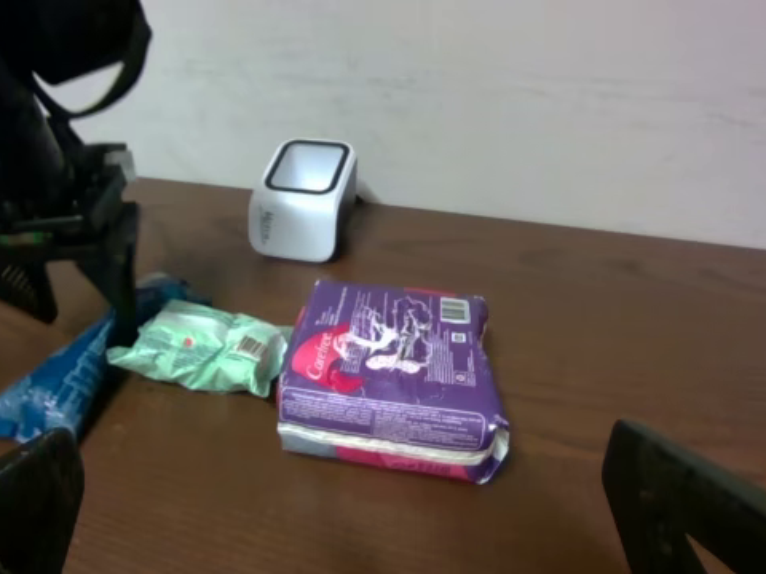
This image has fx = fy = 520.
> When the green packet located at (209,349) is pulled away from the purple package, which side of the green packet located at (209,349) goes first, left or right?
left
> If the purple package and the white scanner were slid sideways until both sat on one line of sight from the camera, which would be hidden behind the other, the purple package or the white scanner?
the white scanner
> Switching this landscape shot to portrait by rotating it 90 degrees to the right, is the green packet located at (209,349) above or below the purple package?
above
